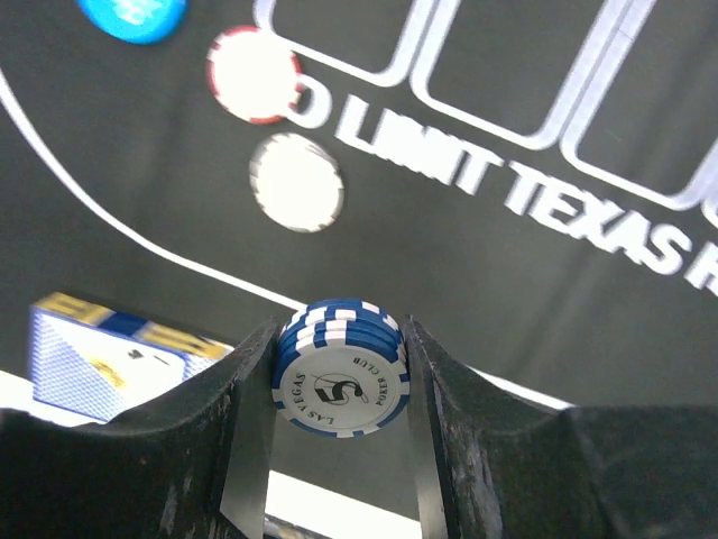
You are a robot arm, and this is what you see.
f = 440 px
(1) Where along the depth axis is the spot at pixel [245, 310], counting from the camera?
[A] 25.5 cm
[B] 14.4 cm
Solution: A
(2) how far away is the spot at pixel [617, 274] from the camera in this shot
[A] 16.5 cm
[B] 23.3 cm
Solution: B
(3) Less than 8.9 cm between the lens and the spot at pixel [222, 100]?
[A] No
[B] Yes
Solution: A
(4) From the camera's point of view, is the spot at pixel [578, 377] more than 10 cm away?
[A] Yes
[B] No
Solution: A
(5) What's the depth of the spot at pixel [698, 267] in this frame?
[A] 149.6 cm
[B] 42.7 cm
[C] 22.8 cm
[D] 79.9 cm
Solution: C
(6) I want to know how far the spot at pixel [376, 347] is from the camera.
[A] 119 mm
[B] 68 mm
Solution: A
